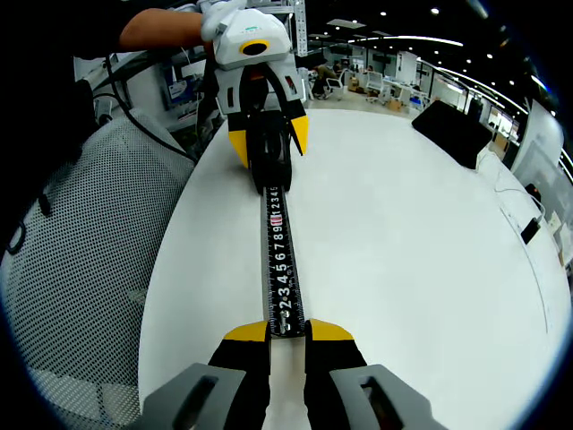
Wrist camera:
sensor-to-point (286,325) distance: 11 cm
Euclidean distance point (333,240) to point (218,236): 11 cm
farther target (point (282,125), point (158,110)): Point (158,110)
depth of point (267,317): 13 cm
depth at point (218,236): 18 cm
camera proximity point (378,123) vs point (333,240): Point (333,240)
